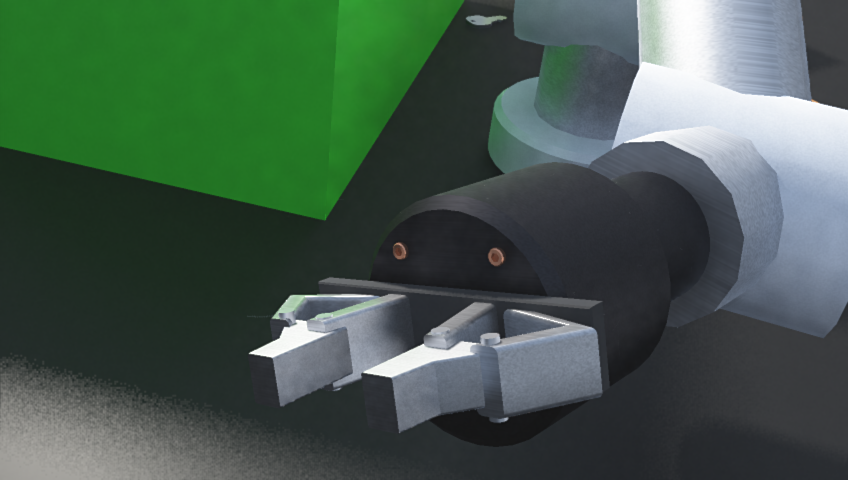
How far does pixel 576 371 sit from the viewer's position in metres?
0.238

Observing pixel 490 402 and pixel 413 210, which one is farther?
pixel 413 210

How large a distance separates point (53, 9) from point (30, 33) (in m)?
0.023

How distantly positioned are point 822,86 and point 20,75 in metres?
0.591

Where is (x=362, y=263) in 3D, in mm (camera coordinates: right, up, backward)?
(-32, -12, -536)

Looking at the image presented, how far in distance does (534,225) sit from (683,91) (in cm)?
15.4

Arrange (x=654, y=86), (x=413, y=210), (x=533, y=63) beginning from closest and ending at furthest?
(x=413, y=210), (x=654, y=86), (x=533, y=63)

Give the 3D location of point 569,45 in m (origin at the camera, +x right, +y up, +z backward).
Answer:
(0.084, 0.112, -0.586)

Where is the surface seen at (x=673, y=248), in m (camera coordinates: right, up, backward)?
(0.081, -0.003, -0.331)

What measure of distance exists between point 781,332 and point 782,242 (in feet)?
0.543

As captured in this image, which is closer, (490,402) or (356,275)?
(490,402)

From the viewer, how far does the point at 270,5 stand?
1.660 ft

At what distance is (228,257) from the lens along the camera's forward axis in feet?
1.730

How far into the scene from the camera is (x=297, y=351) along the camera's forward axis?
0.849ft

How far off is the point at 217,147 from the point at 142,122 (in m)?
0.044

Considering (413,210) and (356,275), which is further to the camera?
(356,275)

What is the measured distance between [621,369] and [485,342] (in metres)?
0.075

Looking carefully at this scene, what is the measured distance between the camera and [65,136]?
579 mm

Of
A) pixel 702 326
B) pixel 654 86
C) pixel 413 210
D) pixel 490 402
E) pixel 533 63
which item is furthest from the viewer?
pixel 533 63

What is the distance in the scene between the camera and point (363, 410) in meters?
0.444

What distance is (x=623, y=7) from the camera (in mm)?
549

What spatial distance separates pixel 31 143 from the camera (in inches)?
23.13

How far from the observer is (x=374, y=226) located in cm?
56.7
